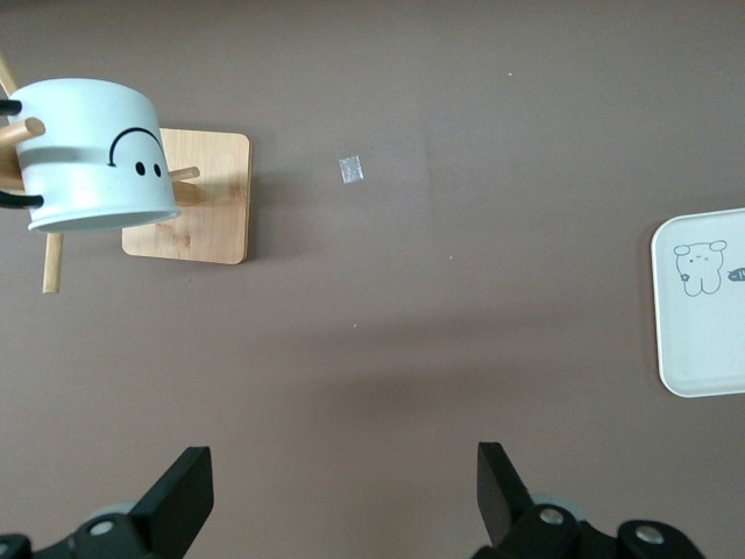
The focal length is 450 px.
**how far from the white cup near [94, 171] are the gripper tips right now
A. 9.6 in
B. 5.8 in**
A.

